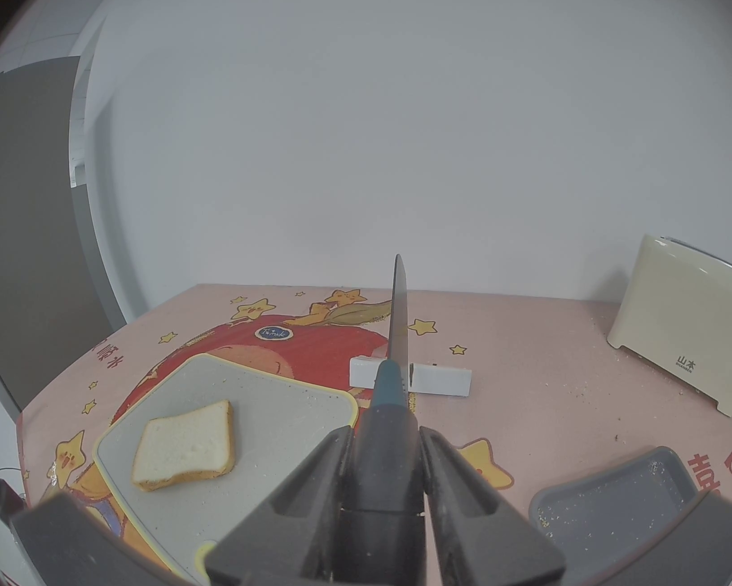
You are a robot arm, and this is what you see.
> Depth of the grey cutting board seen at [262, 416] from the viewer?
roughly 19.1 cm
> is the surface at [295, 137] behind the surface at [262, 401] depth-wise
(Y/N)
Y
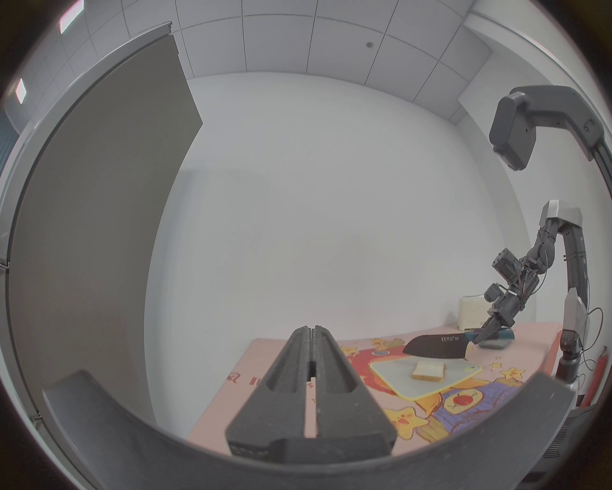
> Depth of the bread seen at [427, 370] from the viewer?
roughly 27.9 cm
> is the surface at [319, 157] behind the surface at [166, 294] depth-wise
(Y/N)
Y
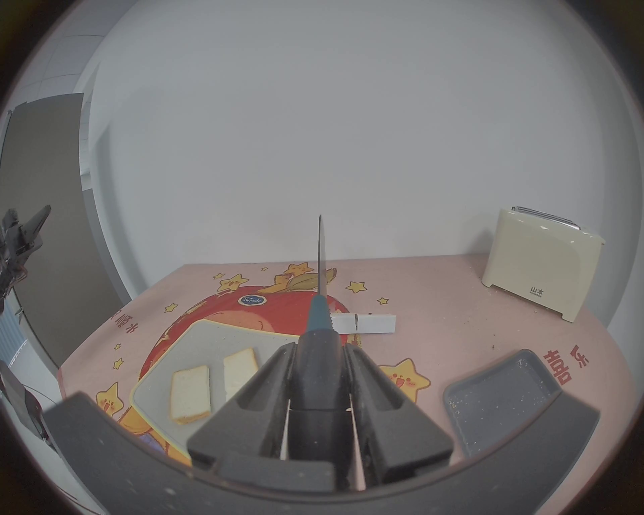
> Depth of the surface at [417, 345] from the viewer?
roughly 20.2 cm
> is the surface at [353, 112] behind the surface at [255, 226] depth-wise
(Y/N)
N
